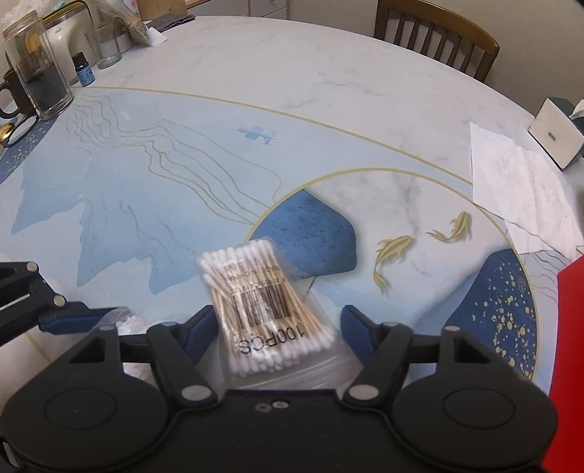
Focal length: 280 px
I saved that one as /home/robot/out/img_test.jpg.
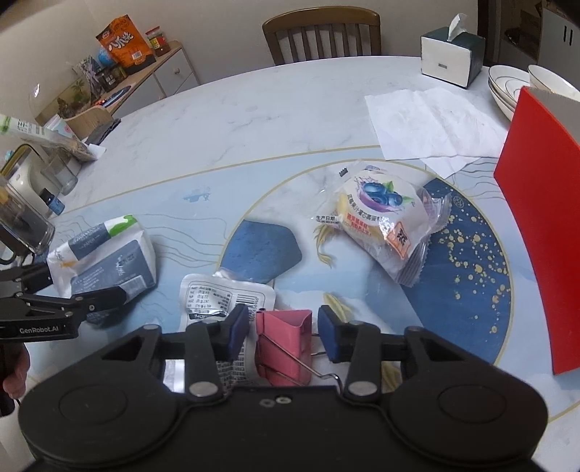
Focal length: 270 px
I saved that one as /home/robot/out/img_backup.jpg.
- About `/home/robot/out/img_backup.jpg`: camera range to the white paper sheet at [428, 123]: 26 cm
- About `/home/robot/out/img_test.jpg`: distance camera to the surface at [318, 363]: 14 cm
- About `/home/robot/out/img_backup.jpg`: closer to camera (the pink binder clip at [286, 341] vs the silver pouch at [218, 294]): The pink binder clip
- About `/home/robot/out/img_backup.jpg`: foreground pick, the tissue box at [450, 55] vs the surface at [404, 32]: The tissue box at [450, 55]
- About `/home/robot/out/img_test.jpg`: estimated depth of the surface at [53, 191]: 21 cm
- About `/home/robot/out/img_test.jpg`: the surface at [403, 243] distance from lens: 19 cm
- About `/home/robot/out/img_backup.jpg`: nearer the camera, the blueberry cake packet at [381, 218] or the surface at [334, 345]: The surface at [334, 345]
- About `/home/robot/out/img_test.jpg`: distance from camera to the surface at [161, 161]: 23 cm
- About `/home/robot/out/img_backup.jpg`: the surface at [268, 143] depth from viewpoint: 31 cm
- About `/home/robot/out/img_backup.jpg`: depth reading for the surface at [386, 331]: 17 cm
